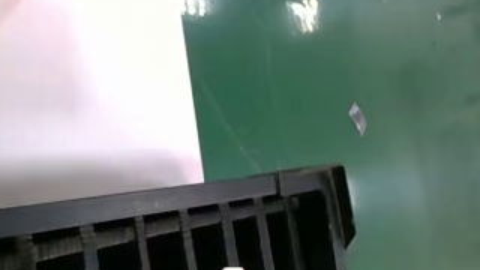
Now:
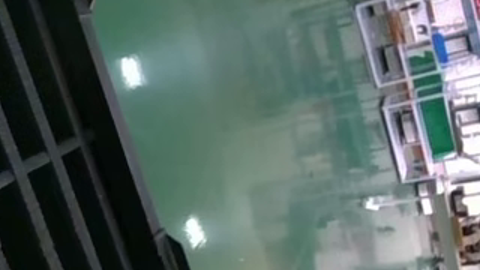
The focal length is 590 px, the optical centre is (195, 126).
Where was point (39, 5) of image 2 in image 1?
[298, 238]
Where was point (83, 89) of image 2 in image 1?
out of view
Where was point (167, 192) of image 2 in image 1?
out of view
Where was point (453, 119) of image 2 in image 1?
out of view
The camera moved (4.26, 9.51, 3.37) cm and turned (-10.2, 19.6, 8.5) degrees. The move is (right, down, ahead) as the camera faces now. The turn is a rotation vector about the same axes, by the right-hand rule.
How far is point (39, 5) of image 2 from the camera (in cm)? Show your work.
Same point in image 1: (298, 238)
Lens distortion: small
Without the rotation = (298, 238) rotated by (10.2, -19.6, -8.5) degrees = (102, 130)
Disparity in y = 130 − 5 = 125 px
Pixels from centre = 130 − 126 = 4 px
Depth = (focal length × move down − pixels from centre × move ahead) ÷ disparity = (590 × 9.51 − 4 × 3.37) ÷ 125 = (5610.9 − 13.48) ÷ 125 = 5597.42 ÷ 125 = 44.8 cm
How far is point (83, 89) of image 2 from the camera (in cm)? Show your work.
Same point in image 1: out of view, so can't triangulate
Estimated depth ≈ 45.5 cm
